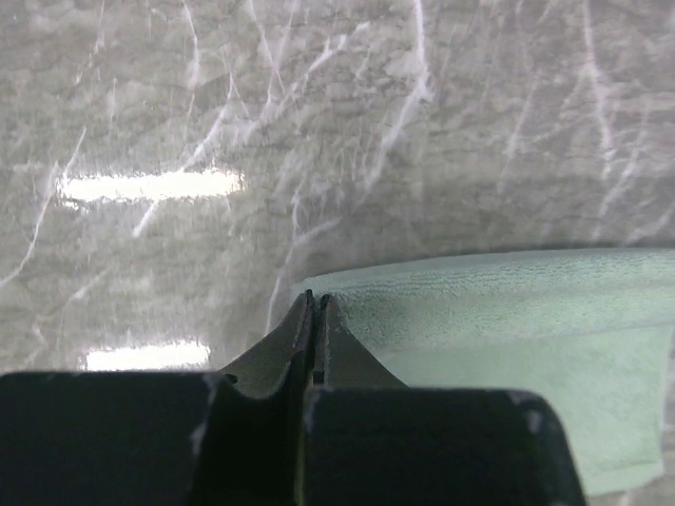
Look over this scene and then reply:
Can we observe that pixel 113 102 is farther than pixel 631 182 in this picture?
No

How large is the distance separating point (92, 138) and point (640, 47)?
12.83 inches

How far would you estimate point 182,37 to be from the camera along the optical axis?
0.677 ft

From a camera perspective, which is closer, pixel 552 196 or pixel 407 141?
pixel 407 141

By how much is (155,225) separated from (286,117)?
89 millimetres

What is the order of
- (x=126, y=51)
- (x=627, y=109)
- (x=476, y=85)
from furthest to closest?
(x=627, y=109) → (x=476, y=85) → (x=126, y=51)

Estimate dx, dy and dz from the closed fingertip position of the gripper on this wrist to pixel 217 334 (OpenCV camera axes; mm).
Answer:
(-59, 26, 78)

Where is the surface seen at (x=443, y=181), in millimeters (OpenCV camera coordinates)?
(63, -43, 242)

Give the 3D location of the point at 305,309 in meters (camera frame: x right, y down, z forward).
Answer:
(-0.009, 0.016, 0.127)

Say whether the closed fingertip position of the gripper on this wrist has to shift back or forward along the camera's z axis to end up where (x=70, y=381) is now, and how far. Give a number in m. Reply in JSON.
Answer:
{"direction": "back", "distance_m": 0.115}

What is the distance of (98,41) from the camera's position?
0.654ft

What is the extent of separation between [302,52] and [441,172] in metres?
0.102

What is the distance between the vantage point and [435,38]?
0.231m

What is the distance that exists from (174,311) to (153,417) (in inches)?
8.04

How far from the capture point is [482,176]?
0.810 ft

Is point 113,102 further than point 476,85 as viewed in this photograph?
No

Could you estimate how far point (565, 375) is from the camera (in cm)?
26.7

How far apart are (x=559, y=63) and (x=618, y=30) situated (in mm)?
46

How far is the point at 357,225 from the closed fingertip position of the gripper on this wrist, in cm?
9.5

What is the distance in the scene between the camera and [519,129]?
0.248 m

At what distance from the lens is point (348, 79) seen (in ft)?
0.737

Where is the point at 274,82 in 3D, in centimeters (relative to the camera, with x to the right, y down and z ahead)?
(-3.2, -9.2, 21.8)

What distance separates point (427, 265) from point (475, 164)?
69 mm

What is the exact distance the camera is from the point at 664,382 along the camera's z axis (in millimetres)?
284

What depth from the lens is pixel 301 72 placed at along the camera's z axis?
0.220 meters

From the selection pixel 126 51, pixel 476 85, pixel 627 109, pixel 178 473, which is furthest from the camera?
pixel 627 109

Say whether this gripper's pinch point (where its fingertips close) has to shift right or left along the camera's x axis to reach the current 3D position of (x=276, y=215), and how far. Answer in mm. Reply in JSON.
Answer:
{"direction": "left", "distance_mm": 26}
